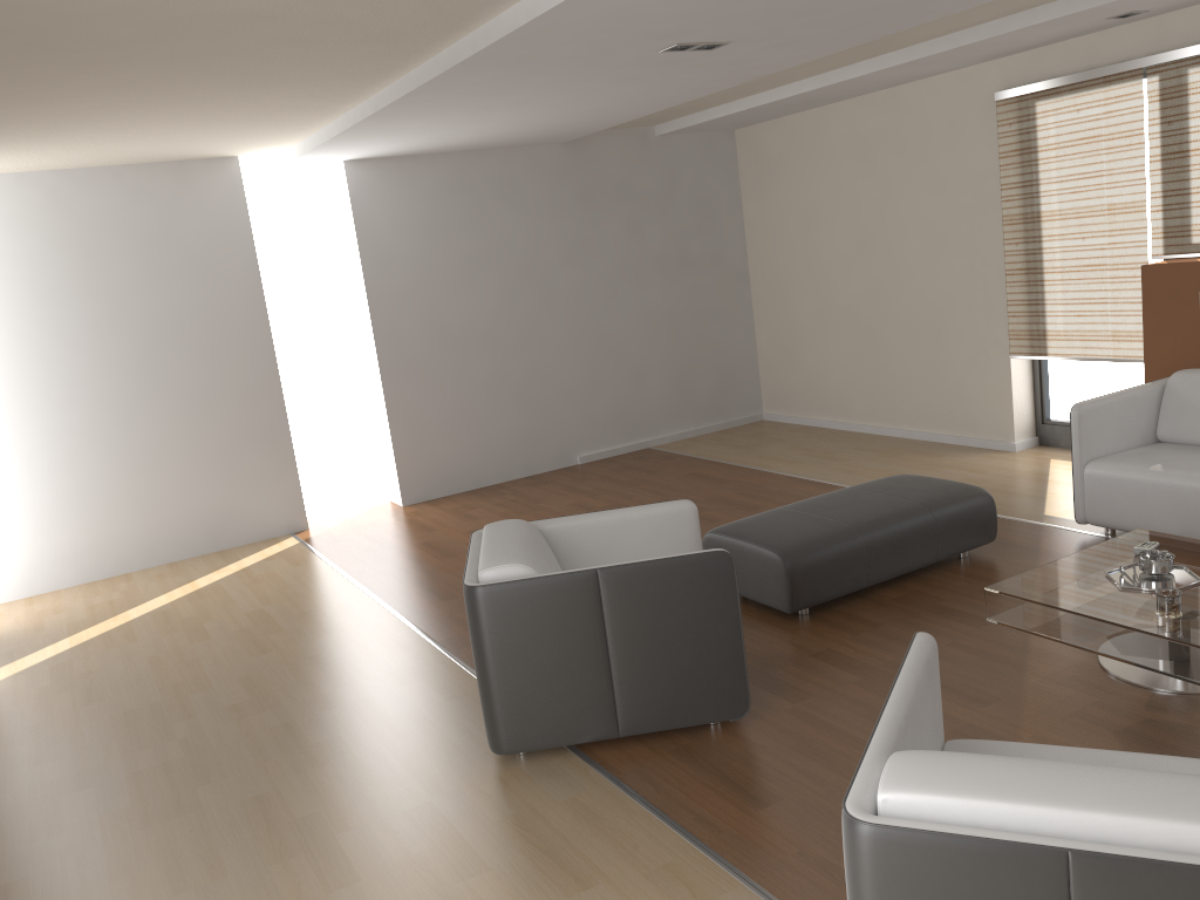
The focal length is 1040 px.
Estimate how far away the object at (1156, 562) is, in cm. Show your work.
Opposite edges: (1137, 557), (1174, 557)
True size ≈ 13.4 cm
Size in the image = 1174 - 1137 = 37 px
Distance from the camera = focal length × true size / size in the image = 1040 × 13.4 / 37 = 376.6 cm
